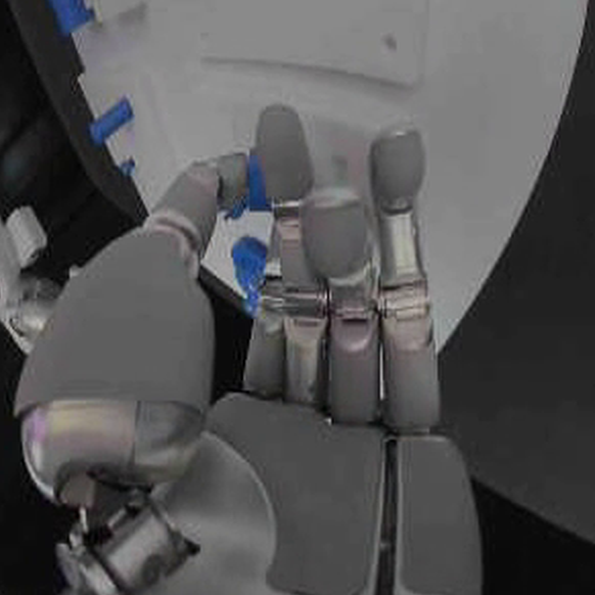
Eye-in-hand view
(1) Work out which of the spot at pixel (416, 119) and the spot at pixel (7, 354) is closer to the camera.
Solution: The spot at pixel (416, 119)
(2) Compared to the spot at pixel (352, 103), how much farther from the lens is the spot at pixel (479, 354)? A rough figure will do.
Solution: 2 in
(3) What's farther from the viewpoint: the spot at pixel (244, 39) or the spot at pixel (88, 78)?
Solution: The spot at pixel (88, 78)
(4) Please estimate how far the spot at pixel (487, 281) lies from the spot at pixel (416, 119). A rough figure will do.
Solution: 3 in
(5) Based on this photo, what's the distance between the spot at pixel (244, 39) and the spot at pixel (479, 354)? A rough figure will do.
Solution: 8 in
